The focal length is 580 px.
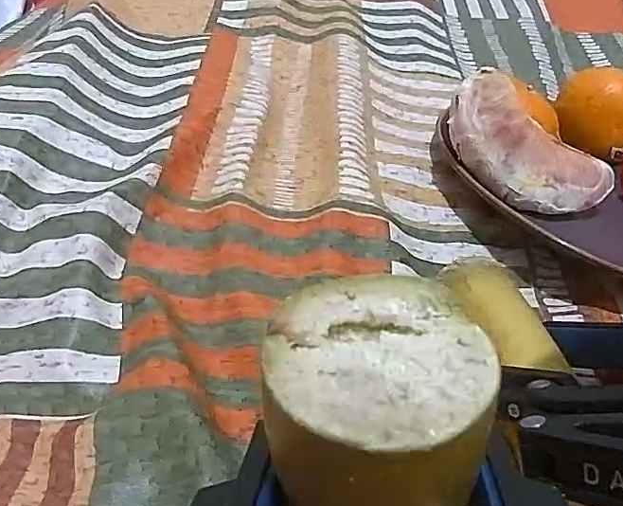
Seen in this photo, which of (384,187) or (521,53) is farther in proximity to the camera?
(521,53)

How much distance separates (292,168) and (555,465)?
0.206 meters

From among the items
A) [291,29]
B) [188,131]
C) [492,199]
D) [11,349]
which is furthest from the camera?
[291,29]

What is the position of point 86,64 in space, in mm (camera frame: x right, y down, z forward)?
(-133, -110, 311)

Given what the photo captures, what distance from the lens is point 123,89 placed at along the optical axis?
1.060ft

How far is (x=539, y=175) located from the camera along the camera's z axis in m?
0.275

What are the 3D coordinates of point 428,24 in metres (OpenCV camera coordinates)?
(0.094, -0.193, 0.455)

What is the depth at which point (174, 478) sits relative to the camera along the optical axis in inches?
6.34

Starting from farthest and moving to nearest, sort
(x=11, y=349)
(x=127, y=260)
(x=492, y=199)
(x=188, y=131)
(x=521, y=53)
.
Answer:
(x=521, y=53) → (x=188, y=131) → (x=492, y=199) → (x=127, y=260) → (x=11, y=349)

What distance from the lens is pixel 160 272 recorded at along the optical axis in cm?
23.6

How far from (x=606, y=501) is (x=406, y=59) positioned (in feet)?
1.196

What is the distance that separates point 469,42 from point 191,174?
304 millimetres

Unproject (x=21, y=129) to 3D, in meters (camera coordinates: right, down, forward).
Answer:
(-0.143, -0.061, 0.256)

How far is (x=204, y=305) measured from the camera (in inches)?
8.95

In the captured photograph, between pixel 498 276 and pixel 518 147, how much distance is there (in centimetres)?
8.3

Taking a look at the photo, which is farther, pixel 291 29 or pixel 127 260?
pixel 291 29

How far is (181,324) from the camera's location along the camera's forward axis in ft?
0.720

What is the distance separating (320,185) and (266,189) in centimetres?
2.6

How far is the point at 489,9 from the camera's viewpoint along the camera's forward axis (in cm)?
50.1

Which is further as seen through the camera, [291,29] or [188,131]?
[291,29]

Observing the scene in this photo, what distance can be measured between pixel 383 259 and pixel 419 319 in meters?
0.167

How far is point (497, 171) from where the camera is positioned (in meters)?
0.270

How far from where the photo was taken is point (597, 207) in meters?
0.308
